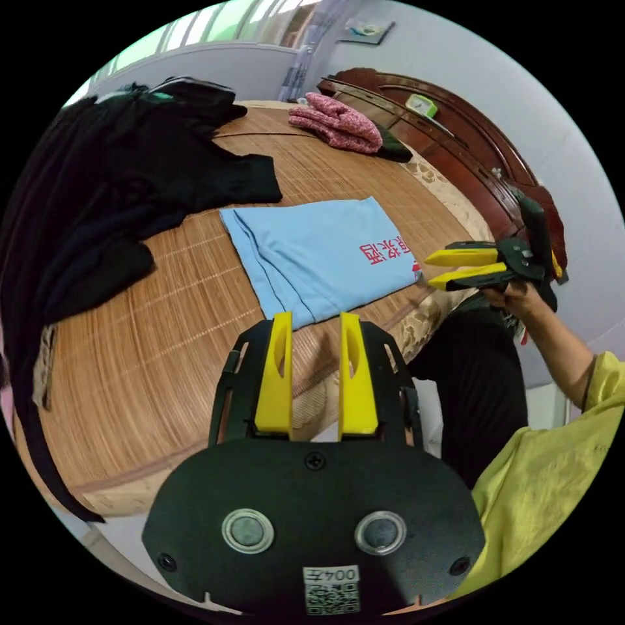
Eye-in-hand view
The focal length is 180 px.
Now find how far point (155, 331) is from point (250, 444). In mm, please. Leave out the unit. 250
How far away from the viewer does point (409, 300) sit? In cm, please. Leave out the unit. 36.1
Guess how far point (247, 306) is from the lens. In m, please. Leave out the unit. 0.256
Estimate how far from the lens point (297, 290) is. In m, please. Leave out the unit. 0.263
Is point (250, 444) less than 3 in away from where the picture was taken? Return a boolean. True
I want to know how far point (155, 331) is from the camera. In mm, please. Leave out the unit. 198
